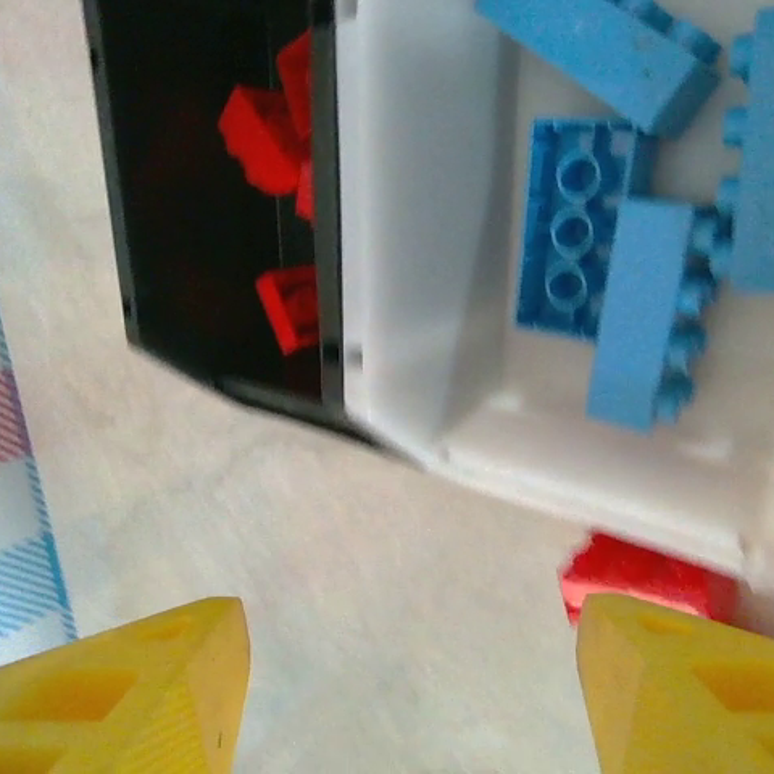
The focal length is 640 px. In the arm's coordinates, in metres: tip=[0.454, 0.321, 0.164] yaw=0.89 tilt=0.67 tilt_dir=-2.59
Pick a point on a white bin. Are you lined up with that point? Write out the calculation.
White bin: at (408, 291)
Going straight down, the gripper lands at: (646, 429)
Gap right in the picture ≈ -0.064 m
Gap up in the picture ≈ 0.038 m
Picture right, in the arm's axes = (cos(yaw), sin(yaw)) = (cos(0.89), sin(0.89)) = (0.629, 0.777)
Picture up, in the arm's axes = (-sin(yaw), cos(yaw)) = (-0.777, 0.629)
Move = gap right × picture right + gap up × picture up = -0.064 × (0.629, 0.777) + 0.038 × (-0.777, 0.629) = (-0.070, -0.026) m
New position = tip + move = (0.454, 0.321) + (-0.070, -0.026) = (0.384, 0.295) m
Length of the move = √((-0.070)² + (-0.026)²) = 0.075 m
Lined up (within 0.02 m)? 0.075 ≥ 0.02, so no
